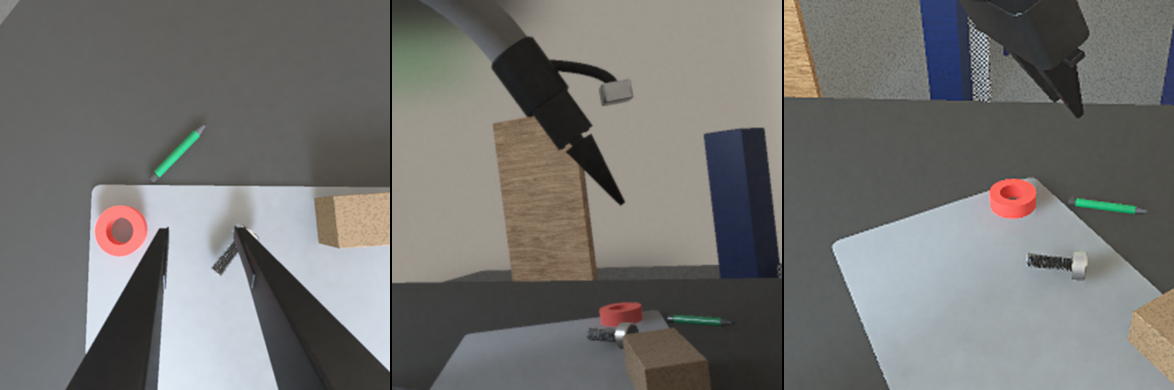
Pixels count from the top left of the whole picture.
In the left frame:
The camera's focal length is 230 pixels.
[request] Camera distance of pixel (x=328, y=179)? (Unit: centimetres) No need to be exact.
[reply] Approx. 29 cm.
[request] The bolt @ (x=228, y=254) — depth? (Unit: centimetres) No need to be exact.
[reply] Approx. 26 cm.
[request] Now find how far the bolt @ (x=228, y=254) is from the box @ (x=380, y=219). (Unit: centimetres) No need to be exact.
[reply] Approx. 16 cm.
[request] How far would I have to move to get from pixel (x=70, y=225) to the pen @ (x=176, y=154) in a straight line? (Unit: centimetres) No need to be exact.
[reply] Approx. 16 cm.
